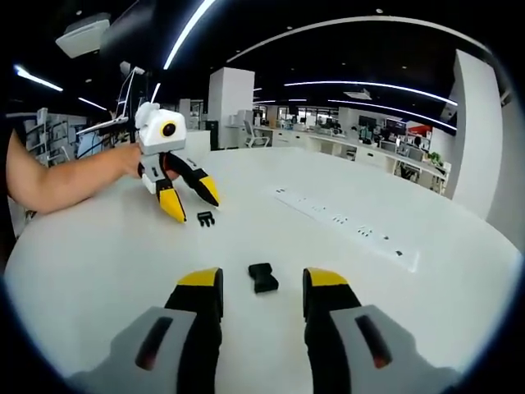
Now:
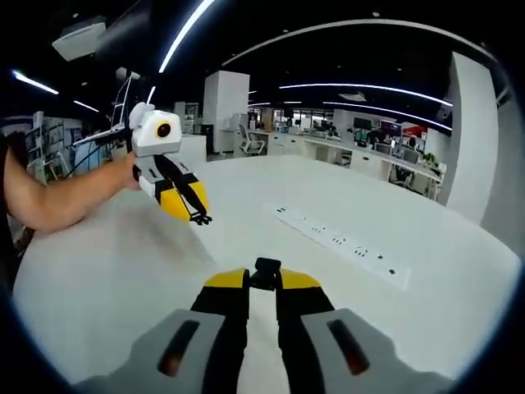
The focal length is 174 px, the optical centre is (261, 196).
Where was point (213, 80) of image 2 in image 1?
[218, 77]
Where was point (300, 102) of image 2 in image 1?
[305, 99]
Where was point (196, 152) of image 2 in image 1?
[201, 146]
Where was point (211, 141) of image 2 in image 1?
[215, 137]
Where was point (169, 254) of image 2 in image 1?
[163, 228]
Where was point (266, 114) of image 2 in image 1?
[271, 112]
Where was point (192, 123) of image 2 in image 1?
[197, 120]
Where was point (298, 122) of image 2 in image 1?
[303, 120]
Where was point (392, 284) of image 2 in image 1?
[400, 265]
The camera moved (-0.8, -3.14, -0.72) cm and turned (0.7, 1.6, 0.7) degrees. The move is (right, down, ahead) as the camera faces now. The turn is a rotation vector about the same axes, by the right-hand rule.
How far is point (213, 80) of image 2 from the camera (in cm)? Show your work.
Same point in image 1: (218, 77)
Lens distortion: too large to triangulate
Depth ≈ 399.1 cm
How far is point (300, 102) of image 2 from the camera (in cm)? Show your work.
Same point in image 1: (305, 99)
Lens distortion: too large to triangulate
Depth ≈ 448.7 cm
